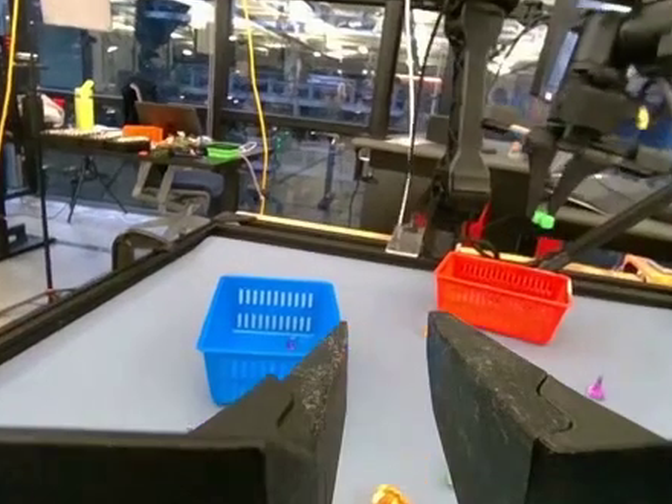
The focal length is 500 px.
What depth does the camera see the surface at [124, 336] at? In cm, please. No need to be exact. Write numbers in words.
Answer:
Forty-seven centimetres
Could you estimate how far the surface at [352, 364] is from the camera? In cm, please. No need to be exact. Write numbers in words.
Answer:
Forty-six centimetres
Along the viewing direction, how far away is the surface at [475, 494]? In cm, please. No need to be exact. Write numbers in words.
Answer:
Eight centimetres
How far is the surface at [633, 263] to the surface at [356, 72]? In cm, please. No need to be exact. Write numbers in words.
Answer:
Two hundred fifty-three centimetres
what depth is the surface at [229, 419] at
In cm, please. No need to be exact. Write numbers in words.
Answer:
Six centimetres
When you look at this picture and think about how far things are from the camera, which would you say is nearer, the surface at [633, 263] or the surface at [579, 170]?
Answer:
The surface at [579, 170]
